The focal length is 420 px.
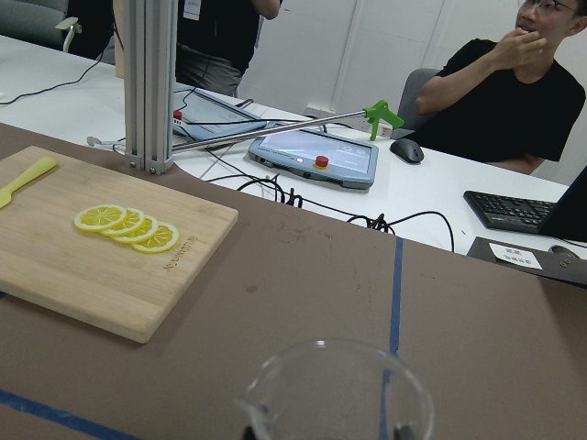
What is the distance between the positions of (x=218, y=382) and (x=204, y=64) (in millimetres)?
1330

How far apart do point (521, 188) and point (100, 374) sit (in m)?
1.115

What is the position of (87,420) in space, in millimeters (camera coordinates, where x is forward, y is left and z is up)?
(335, 164, -160)

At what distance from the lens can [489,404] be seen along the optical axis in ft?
1.377

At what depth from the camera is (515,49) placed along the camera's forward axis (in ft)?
4.150

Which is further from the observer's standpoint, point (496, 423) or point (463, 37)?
point (463, 37)

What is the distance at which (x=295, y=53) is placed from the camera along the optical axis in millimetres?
2373

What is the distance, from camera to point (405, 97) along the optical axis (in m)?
1.679

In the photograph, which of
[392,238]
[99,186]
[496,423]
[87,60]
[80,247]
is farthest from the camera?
[87,60]

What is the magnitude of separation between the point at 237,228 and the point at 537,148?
1235mm

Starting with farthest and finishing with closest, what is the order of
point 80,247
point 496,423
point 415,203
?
point 415,203 → point 80,247 → point 496,423

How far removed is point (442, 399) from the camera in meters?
0.415

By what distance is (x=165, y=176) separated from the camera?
63.6 centimetres

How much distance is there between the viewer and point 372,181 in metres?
0.945

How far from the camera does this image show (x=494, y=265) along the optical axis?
624 millimetres

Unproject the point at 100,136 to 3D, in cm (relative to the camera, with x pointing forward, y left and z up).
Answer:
(94.1, 43.1, 18.3)

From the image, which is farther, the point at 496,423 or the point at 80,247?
the point at 80,247

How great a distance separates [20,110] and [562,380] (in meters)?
1.143

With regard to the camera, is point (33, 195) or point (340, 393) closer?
point (340, 393)

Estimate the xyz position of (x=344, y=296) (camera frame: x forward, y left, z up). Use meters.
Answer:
(0.509, -0.060, -0.094)

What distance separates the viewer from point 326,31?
2282mm

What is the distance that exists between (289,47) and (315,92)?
28.6cm

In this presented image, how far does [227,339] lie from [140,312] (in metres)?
0.089
